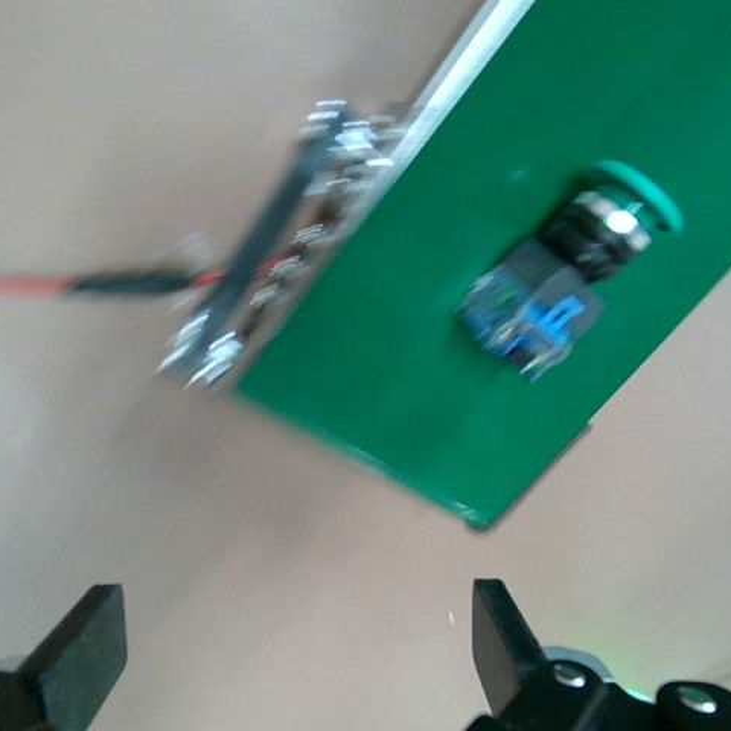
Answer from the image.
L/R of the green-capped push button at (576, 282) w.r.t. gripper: Right
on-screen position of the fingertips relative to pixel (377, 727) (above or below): Above
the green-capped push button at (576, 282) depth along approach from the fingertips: 7.4 cm
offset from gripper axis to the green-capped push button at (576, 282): Right: 10.3 cm and up: 9.1 cm
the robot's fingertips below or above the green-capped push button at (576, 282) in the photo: Below
